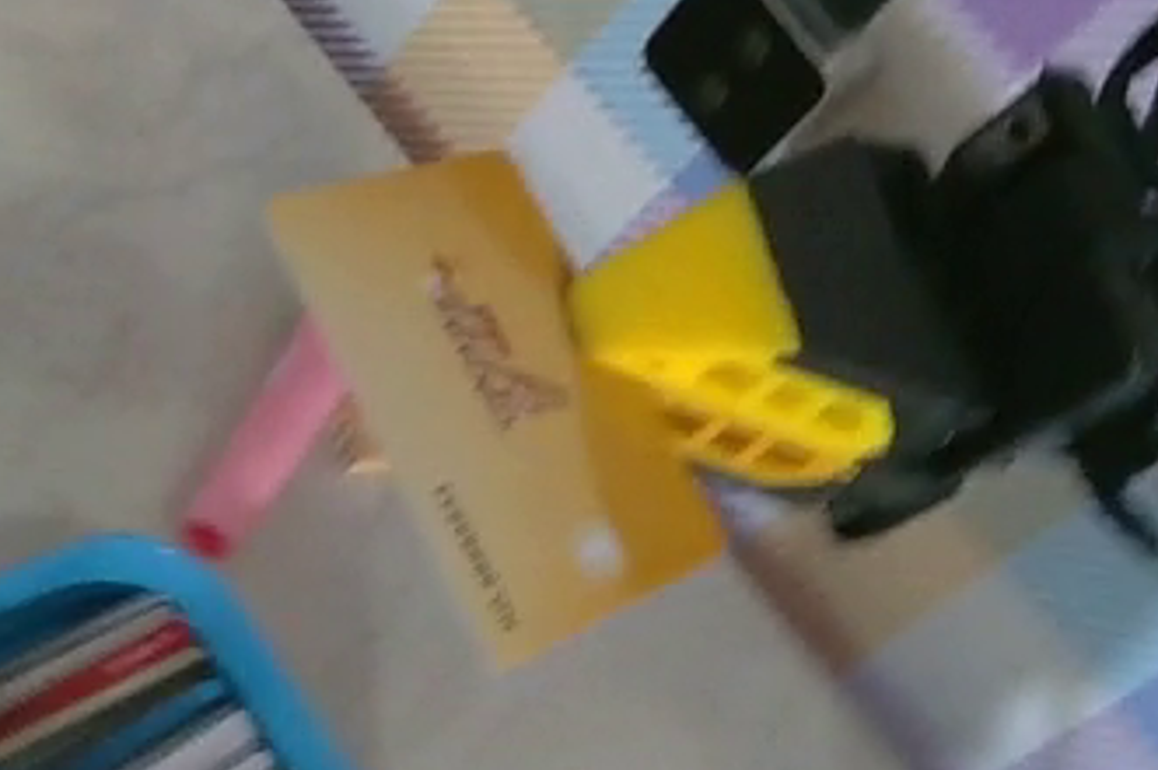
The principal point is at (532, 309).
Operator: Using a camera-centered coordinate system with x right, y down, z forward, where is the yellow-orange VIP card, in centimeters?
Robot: 0.2, 2.9, 22.6
